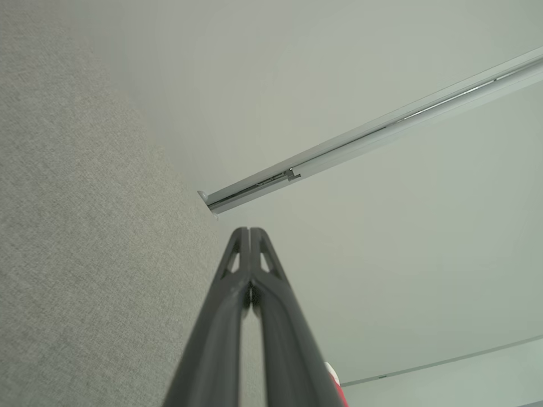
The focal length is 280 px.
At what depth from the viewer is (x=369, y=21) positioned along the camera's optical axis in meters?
0.593

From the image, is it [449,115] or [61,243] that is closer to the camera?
[61,243]

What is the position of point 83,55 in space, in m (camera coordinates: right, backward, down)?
(-0.209, -0.297, -0.165)

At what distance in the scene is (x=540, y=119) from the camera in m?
0.685

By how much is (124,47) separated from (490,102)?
845 millimetres

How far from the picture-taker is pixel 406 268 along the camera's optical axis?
91.1cm

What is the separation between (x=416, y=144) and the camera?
71.9 centimetres

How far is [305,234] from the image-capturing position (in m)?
0.842

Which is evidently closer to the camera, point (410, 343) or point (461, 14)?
point (461, 14)

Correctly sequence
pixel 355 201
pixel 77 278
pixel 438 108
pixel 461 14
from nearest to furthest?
pixel 77 278
pixel 461 14
pixel 438 108
pixel 355 201

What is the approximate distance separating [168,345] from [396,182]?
713 mm

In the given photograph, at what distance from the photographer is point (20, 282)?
140mm

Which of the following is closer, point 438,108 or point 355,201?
point 438,108

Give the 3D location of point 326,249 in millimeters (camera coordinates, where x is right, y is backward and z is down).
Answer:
(171, -869, 143)

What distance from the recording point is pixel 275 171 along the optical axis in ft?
2.480

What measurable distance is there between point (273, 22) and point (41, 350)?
65.7cm

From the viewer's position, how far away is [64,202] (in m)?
0.187

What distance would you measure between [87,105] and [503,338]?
1.519 m

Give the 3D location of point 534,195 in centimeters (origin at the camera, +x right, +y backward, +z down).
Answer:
(73.2, -78.3, -2.3)

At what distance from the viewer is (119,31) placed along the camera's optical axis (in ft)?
1.901

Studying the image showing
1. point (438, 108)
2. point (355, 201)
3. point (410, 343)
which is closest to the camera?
point (438, 108)

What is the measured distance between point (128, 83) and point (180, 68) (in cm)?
13.0

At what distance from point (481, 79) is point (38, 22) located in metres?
0.809
